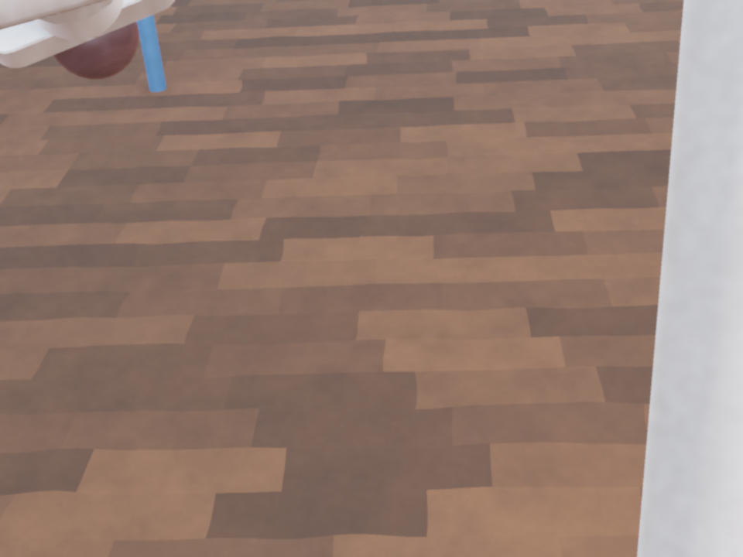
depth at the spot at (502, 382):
96.2 cm
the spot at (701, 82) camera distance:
32.9 cm
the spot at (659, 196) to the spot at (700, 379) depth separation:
87.9 cm
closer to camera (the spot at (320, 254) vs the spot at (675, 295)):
the spot at (675, 295)
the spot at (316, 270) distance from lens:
115.6 cm
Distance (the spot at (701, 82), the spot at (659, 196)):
96.1 cm
